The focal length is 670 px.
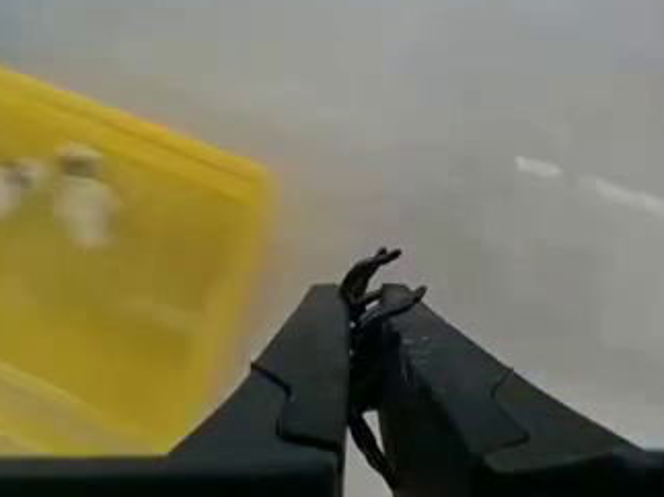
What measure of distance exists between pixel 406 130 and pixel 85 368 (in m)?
0.14

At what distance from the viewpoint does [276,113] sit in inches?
8.84

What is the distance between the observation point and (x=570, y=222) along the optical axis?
0.695 ft

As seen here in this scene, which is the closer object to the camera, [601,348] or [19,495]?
[19,495]

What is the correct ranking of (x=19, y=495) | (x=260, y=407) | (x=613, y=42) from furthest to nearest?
(x=613, y=42)
(x=260, y=407)
(x=19, y=495)

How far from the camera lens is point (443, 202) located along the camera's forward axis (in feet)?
0.71

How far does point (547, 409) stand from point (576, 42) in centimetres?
17.2

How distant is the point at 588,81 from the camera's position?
0.689ft

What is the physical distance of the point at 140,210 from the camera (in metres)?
0.23

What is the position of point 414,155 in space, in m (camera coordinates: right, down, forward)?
(0.027, -0.031, 0.218)

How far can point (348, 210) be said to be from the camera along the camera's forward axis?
222mm

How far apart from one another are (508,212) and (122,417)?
0.15 m

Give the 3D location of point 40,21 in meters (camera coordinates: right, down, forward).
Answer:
(-0.107, -0.083, 0.236)

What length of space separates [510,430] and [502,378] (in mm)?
11

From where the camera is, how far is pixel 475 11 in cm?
21.4

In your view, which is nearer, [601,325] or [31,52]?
[601,325]

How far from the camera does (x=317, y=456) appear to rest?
0.06 metres

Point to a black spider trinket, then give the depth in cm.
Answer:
[377,307], 10.0 cm
